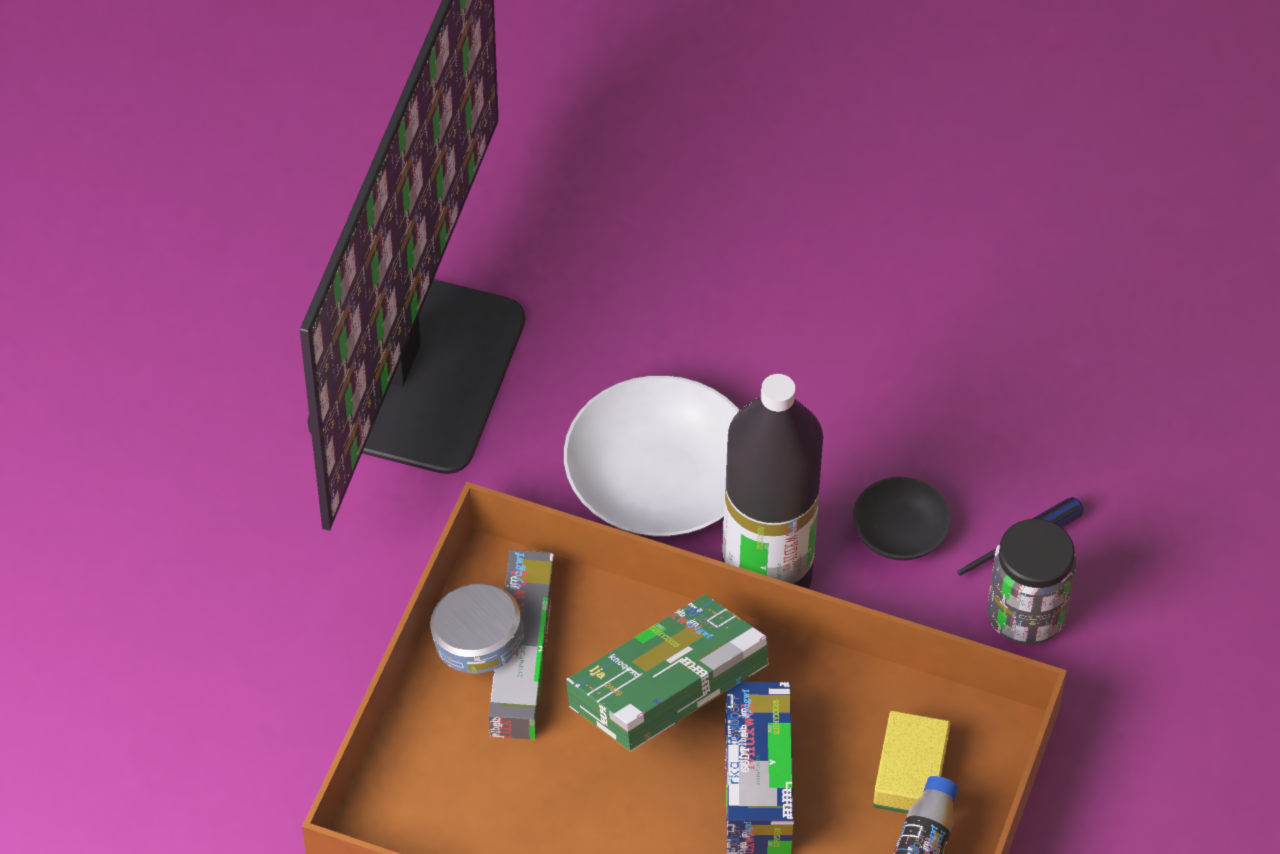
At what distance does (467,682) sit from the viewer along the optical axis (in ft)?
12.005

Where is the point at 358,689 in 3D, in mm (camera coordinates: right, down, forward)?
(-267, 249, 3658)

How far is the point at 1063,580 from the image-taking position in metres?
3.614

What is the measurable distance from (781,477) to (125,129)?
91.9 centimetres

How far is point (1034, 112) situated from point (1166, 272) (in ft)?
0.796

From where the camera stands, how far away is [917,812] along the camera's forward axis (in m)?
3.513

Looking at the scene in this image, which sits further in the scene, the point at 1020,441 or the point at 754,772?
the point at 1020,441

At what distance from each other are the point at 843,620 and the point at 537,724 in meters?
0.305

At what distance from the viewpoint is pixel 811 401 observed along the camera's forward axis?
3849 millimetres

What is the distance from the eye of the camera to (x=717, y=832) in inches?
140.53

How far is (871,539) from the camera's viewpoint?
3.749 meters

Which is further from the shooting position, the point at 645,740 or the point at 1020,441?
the point at 1020,441

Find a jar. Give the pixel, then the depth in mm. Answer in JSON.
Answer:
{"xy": [1031, 581], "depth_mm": 3597}

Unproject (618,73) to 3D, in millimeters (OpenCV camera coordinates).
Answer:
(-23, -374, 4088)

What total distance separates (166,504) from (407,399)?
0.261 m

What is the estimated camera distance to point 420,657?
367.4cm

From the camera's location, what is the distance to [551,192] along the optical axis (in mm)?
3997

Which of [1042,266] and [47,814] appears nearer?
[47,814]
